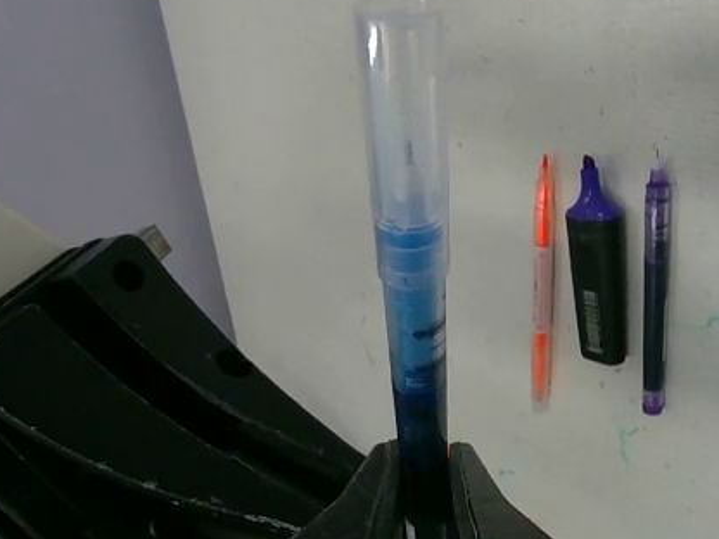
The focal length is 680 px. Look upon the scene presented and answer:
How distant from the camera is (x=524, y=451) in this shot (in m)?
0.397

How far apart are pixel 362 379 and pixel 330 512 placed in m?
0.437

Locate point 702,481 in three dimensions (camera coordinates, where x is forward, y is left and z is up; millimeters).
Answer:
(295, -160, -98)

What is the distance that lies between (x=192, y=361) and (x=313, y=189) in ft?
1.152

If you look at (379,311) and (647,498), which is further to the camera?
(379,311)

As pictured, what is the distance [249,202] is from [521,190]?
1.053 ft

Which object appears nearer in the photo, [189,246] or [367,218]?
[367,218]

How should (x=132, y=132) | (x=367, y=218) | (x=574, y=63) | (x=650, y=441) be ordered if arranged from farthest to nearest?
(x=132, y=132) → (x=367, y=218) → (x=650, y=441) → (x=574, y=63)

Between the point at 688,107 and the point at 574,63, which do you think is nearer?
the point at 688,107

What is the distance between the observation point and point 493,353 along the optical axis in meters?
0.394

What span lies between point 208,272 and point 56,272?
60.7 cm

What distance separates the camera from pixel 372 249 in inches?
18.37

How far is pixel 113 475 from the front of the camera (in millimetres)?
144

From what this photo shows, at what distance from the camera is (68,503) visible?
0.508 ft

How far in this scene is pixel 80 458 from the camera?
0.143 m

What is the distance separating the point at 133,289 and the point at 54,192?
549 mm

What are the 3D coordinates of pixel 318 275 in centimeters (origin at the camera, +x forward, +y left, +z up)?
(54.3, 3.1, -0.5)

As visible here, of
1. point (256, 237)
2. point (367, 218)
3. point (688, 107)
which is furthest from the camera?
point (256, 237)

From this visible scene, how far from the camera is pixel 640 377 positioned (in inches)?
12.15

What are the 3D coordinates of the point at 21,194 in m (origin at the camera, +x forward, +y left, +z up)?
(0.649, 0.302, 0.066)

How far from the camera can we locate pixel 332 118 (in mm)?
458

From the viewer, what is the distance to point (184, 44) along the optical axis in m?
0.612

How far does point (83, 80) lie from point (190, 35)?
0.417ft
